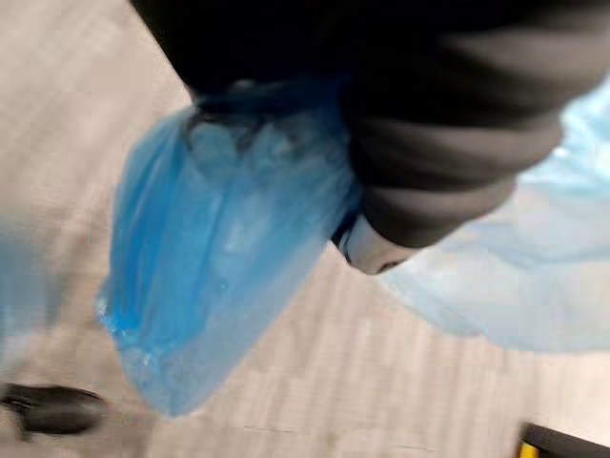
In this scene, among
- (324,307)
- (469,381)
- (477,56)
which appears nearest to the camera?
(477,56)

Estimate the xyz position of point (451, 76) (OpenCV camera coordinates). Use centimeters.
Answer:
(2.0, -2.3, 4.1)

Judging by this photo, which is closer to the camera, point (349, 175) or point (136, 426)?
point (349, 175)

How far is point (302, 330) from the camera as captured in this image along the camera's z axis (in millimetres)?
728

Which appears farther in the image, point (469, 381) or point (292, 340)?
point (469, 381)

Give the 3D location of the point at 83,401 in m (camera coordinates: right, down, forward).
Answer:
(-0.408, 0.292, 0.506)

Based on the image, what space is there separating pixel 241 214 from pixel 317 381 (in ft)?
2.439

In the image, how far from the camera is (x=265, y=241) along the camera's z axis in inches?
4.55

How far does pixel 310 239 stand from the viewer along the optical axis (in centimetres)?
10.4

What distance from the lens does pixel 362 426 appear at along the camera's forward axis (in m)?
0.813

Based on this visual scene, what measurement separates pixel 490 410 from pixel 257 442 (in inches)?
39.92

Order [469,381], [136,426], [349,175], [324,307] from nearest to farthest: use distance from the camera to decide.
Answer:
[349,175] < [136,426] < [324,307] < [469,381]

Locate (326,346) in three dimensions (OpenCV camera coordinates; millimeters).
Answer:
(36, 292, 764)

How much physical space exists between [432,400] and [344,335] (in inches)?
18.06

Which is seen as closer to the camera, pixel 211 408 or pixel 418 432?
pixel 211 408

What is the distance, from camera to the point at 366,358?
833 millimetres

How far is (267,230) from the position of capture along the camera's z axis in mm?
109

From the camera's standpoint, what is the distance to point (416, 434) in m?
0.920

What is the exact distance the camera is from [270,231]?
0.109 m

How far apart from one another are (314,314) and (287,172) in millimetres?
698

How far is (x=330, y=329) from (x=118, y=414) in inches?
18.99

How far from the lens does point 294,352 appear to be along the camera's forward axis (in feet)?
2.346

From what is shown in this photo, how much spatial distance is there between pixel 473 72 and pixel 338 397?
0.869 meters
